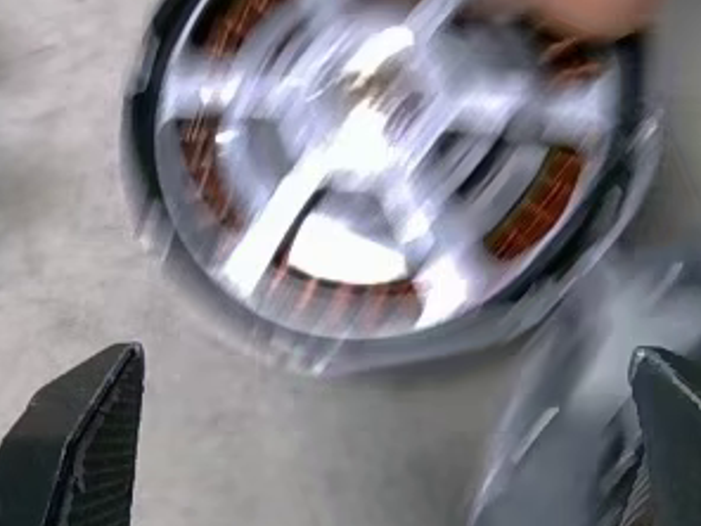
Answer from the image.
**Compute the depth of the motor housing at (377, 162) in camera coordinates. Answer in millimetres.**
153mm.

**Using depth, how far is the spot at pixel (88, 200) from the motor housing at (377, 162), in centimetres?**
Close to 7.6cm.

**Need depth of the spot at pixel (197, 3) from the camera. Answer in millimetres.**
Its depth is about 162mm.

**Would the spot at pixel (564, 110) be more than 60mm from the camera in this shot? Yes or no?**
Yes

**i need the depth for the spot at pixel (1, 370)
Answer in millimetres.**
It's 181mm away.

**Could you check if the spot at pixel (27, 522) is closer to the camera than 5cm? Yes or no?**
No

